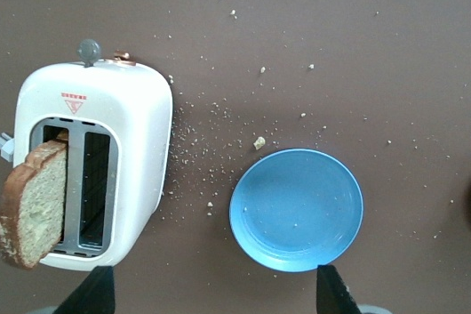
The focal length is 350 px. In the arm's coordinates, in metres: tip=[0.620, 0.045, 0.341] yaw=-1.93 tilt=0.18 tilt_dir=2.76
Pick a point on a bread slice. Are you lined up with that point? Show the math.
Bread slice: pixel (28, 218)
Where the gripper would land: (231, 123)
Offset right in the image ≈ -0.173 m
Offset up in the image ≈ -0.036 m
Image right, in the arm's axes = (cos(yaw), sin(yaw)) = (cos(-1.93), sin(-1.93)) = (-0.352, -0.936)
Image up, in the arm's axes = (-sin(yaw), cos(yaw)) = (0.936, -0.352)
Move = offset right × image right + offset up × image up = -0.173 × (-0.352, -0.936) + (-0.036) × (0.936, -0.352) = (0.027, 0.175) m
Target = tip + move = (0.620, 0.045) + (0.027, 0.175) = (0.647, 0.220) m
Distance to move = √(0.027² + 0.175²) = 0.177 m
Lined up (within 0.02 m)? 0.177 ≥ 0.02, so no
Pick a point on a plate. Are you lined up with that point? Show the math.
Plate: pixel (298, 205)
Where the gripper would land: (231, 123)
Offset right in the image ≈ 0.098 m
Offset up in the image ≈ -0.128 m
Image right, in the arm's axes = (cos(yaw), sin(yaw)) = (cos(-1.93), sin(-1.93)) = (-0.352, -0.936)
Image up, in the arm's axes = (-sin(yaw), cos(yaw)) = (0.936, -0.352)
Move = offset right × image right + offset up × image up = 0.098 × (-0.352, -0.936) + (-0.128) × (0.936, -0.352) = (-0.154, -0.047) m
Target = tip + move = (0.620, 0.045) + (-0.154, -0.047) = (0.466, -0.002) m
Distance to move = √((-0.154)² + (-0.047)²) = 0.161 m
Lined up (within 0.02 m)? 0.161 ≥ 0.02, so no
